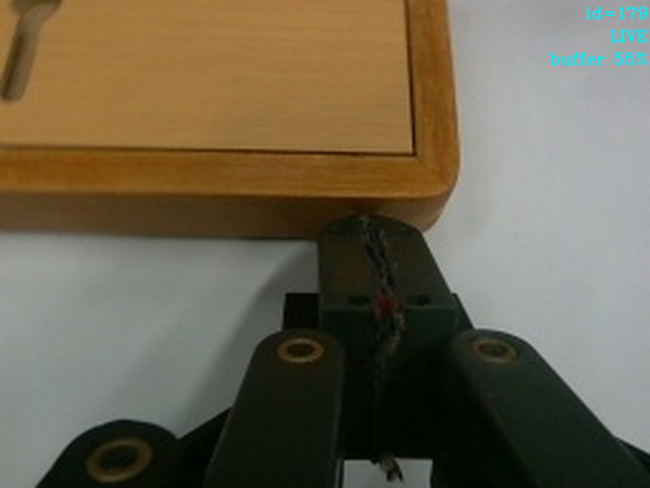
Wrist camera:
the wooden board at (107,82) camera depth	10.6 cm
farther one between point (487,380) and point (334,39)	point (334,39)
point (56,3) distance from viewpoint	11.6 cm
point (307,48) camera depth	11.1 cm
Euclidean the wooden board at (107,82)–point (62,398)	6.2 cm
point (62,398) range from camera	10.3 cm
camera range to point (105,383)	10.4 cm
